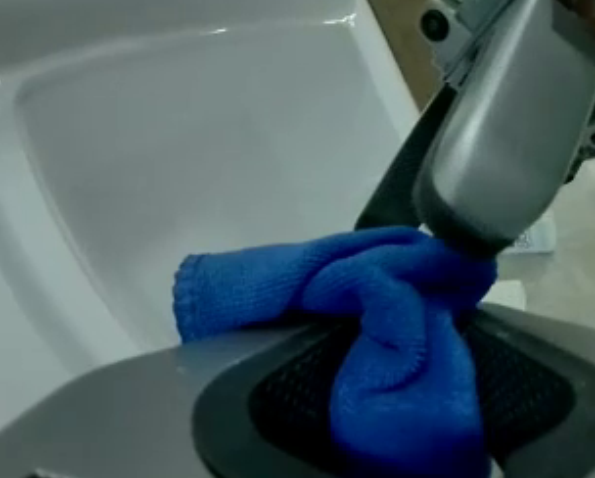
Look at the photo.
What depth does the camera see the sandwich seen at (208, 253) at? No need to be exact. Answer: not in frame
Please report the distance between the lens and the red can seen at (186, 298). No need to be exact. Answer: not visible
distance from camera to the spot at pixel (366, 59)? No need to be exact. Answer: 22 cm
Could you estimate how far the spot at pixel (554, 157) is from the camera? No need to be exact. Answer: 5 cm
